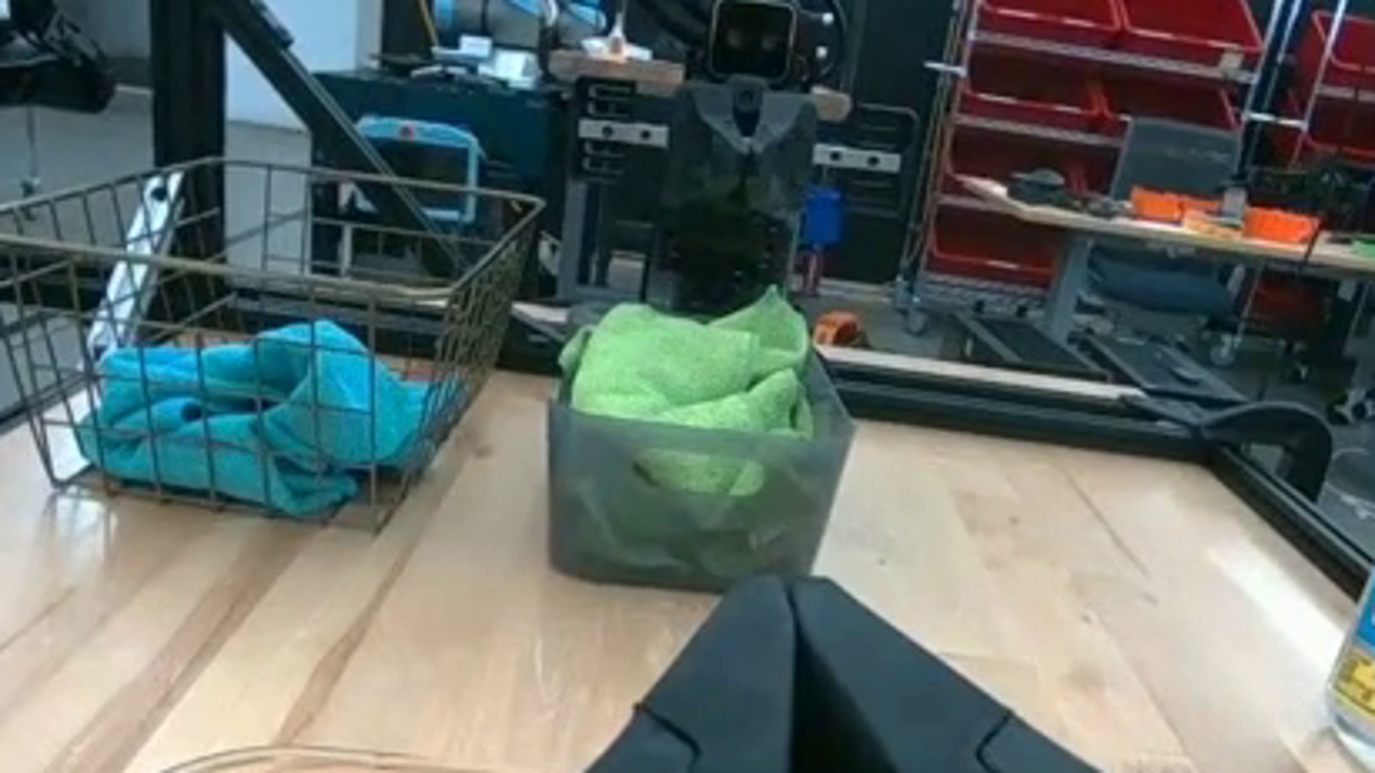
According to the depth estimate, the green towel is 532 millimetres from the camera.
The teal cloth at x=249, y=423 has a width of 80 millimetres.
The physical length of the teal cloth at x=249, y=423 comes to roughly 155 millimetres.
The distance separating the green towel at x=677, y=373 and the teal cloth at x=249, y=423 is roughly 199 millimetres.
